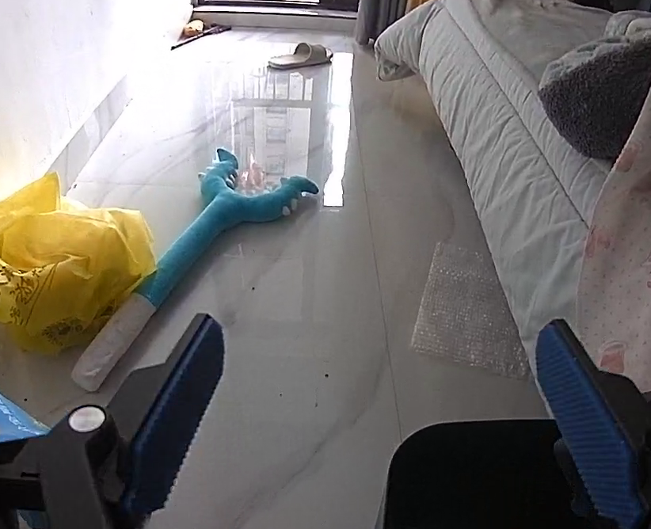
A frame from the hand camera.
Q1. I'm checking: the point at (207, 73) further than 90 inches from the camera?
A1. Nope.

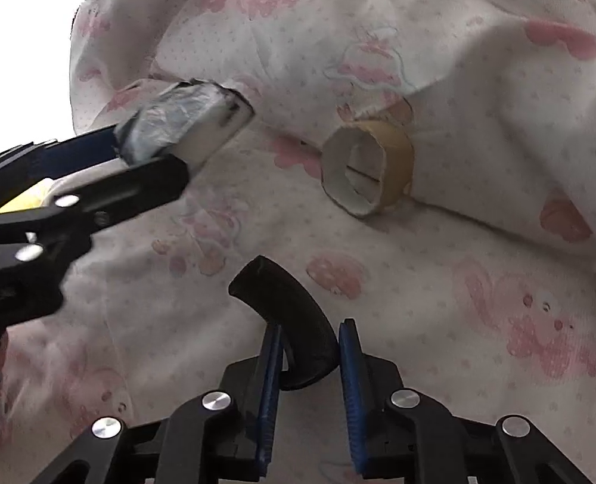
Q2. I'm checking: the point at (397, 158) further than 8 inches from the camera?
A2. Nope.

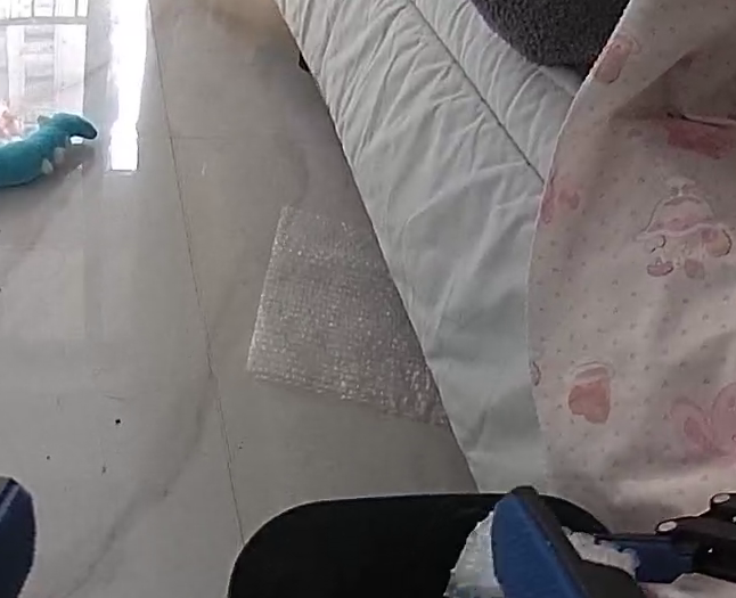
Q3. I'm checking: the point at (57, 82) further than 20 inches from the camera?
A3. Yep.

